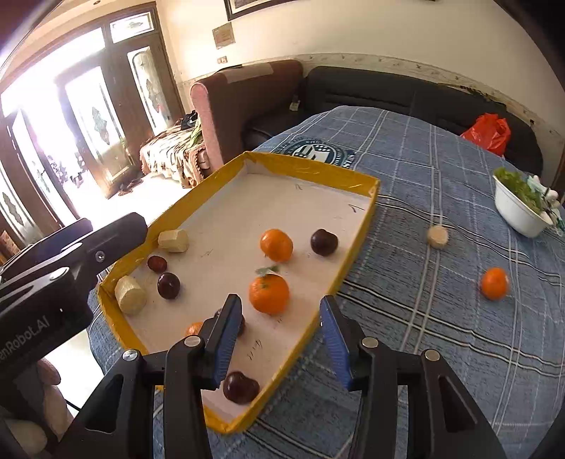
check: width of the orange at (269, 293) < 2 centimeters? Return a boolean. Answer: false
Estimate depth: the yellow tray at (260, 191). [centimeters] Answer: ~32.5 centimeters
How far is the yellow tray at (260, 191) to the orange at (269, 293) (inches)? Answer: ~7.4 inches
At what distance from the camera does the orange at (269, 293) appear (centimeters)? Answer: ~18.4 centimeters
